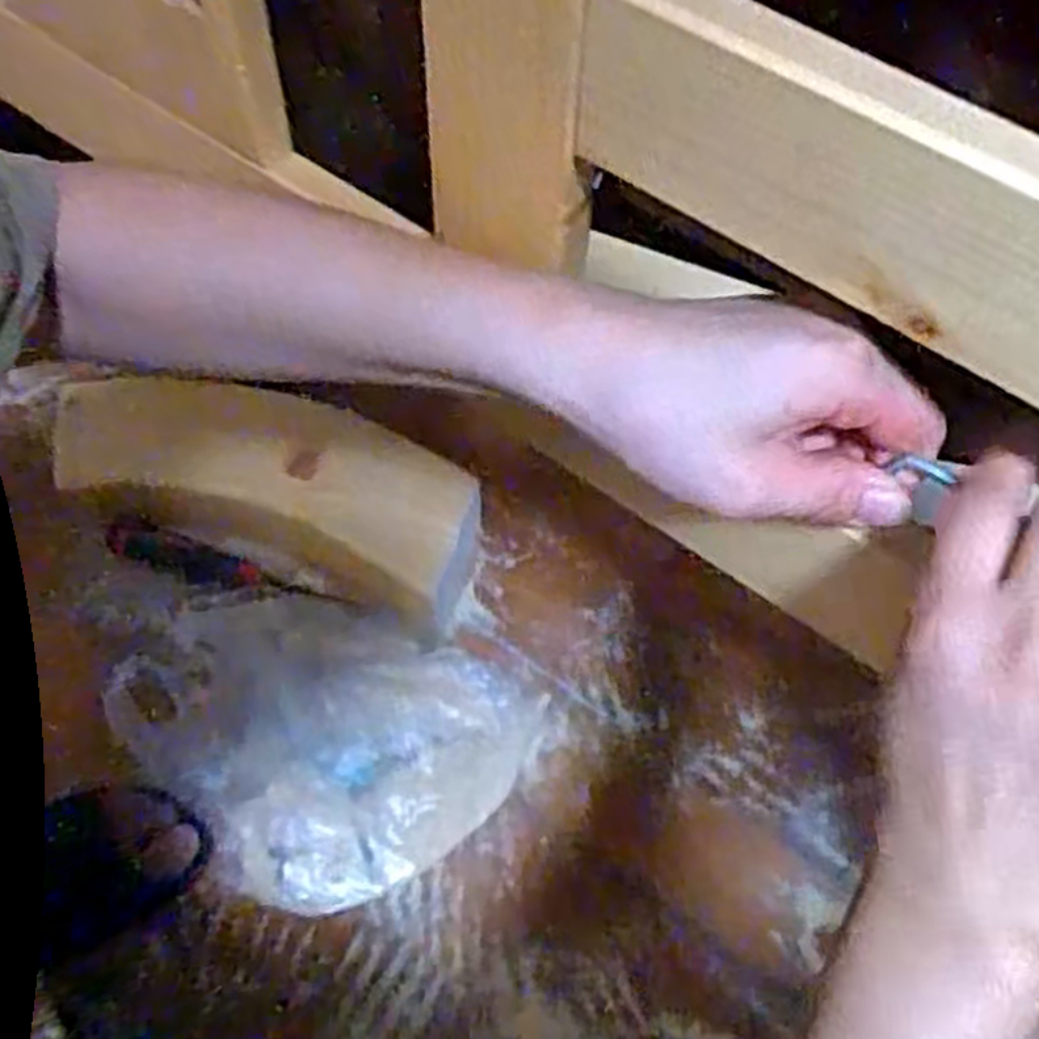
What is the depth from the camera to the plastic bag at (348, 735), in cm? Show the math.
Edge pixels: (219, 883), (510, 677)
True span across the line of sight ≈ 24.8 cm
Apparent span = √((510 − 219)² + (883 − 677)²) = 357 px
Focal length ≈ 1050 px
Distance = focal length × true span ÷ apparent span = 1050 × 24.8 ÷ 357 = 72.9 cm
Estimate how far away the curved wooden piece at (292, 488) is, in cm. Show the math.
Edge pixels: (58, 402), (478, 552)
True span across the line of sight ≈ 35.0 cm
Apparent span = √((478 − 58)² + (552 − 402)²) = 446 px
Distance = focal length × true span ÷ apparent span = 1050 × 35.0 ÷ 446 = 82.4 cm
